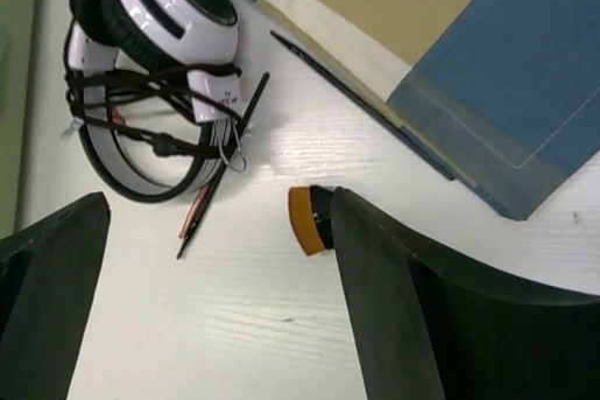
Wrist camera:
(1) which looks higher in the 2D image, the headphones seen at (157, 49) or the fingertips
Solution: In the 2D image, the headphones seen at (157, 49) appears higher than the fingertips.
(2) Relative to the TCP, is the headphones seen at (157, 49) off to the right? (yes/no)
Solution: No
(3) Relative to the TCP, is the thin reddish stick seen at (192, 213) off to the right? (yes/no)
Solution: No
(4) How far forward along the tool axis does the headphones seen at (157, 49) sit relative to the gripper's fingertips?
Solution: Something like 15.5 centimeters.
